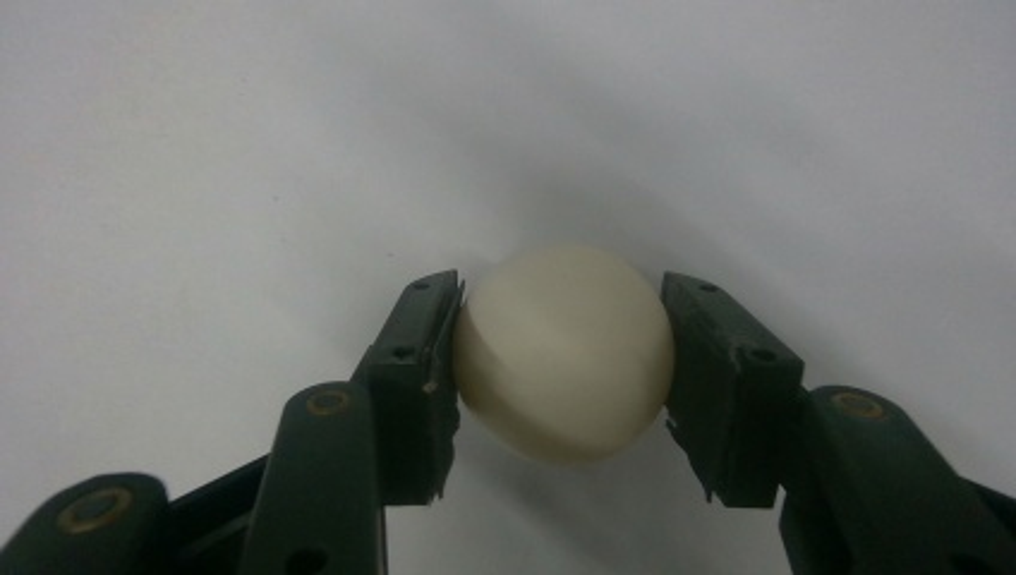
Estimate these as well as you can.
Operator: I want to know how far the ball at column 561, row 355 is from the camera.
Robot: about 0.082 m
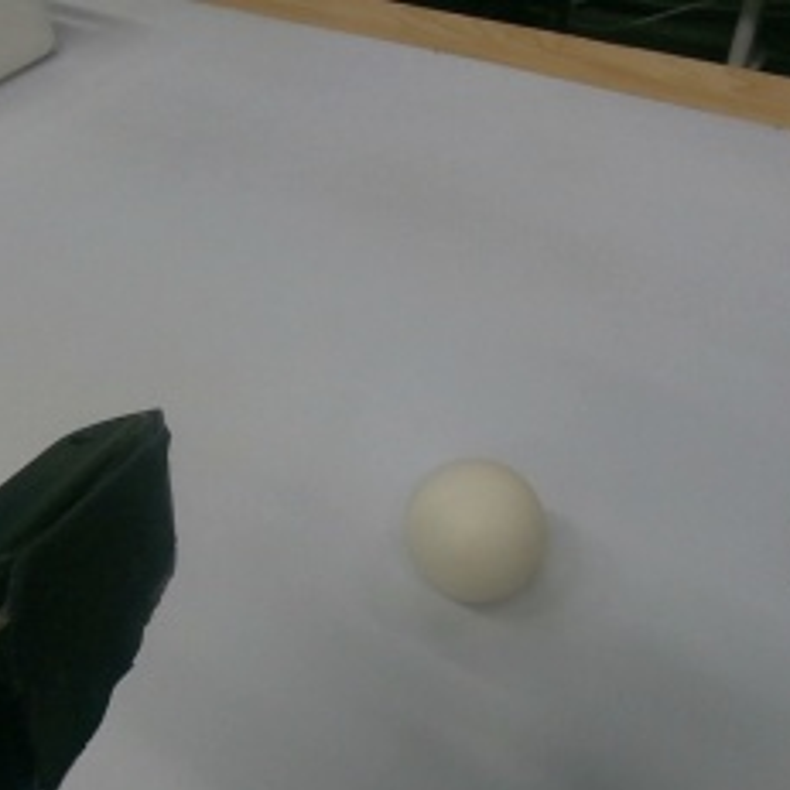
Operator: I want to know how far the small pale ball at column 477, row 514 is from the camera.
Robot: about 0.200 m
